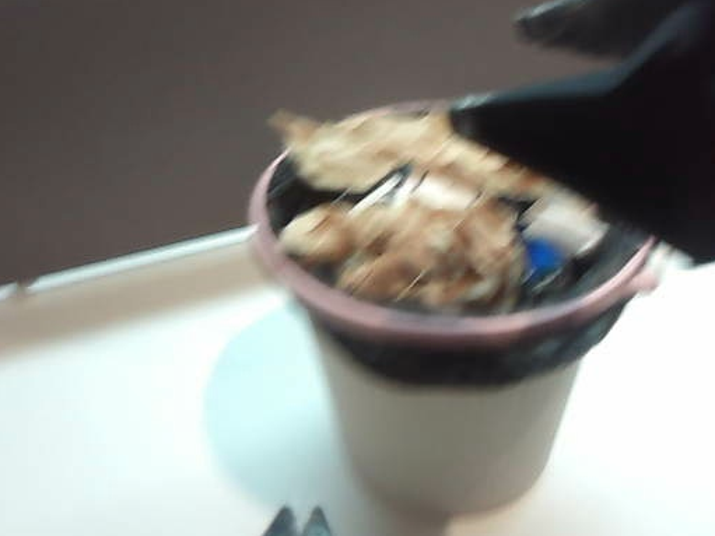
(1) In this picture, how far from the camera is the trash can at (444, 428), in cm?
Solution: The depth is 40.9 centimeters.
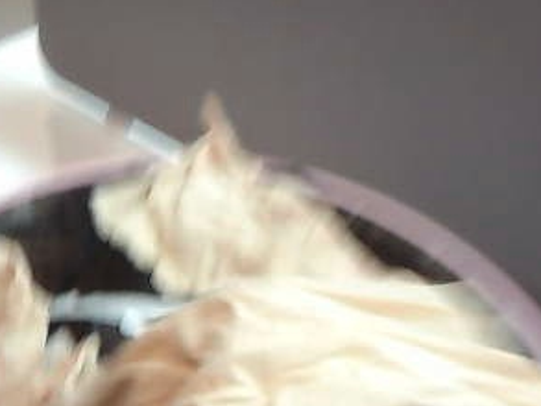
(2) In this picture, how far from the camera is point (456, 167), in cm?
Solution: The depth is 57.9 centimeters.
